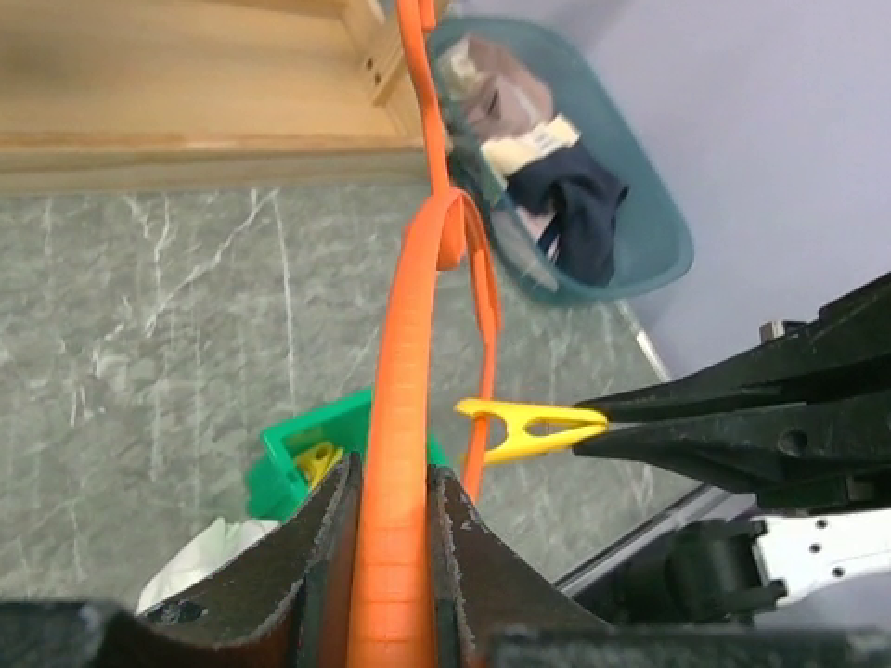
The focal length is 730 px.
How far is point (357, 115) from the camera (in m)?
0.75
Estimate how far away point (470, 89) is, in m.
0.76
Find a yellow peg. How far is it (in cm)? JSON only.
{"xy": [572, 425], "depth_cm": 28.6}
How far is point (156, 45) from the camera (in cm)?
64.8
